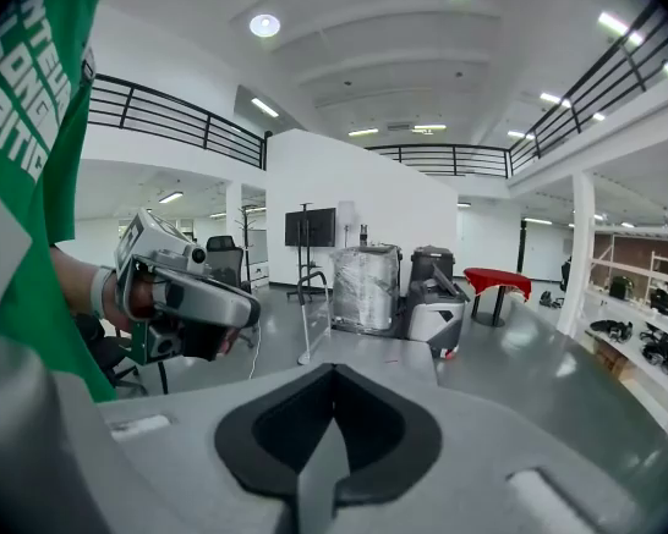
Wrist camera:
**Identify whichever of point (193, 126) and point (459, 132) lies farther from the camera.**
Point (459, 132).

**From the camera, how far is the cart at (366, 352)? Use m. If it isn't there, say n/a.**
About 1.49 metres.

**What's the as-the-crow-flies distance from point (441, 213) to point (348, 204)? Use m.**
About 1.51 metres.

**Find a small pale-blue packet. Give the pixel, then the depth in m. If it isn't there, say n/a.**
n/a

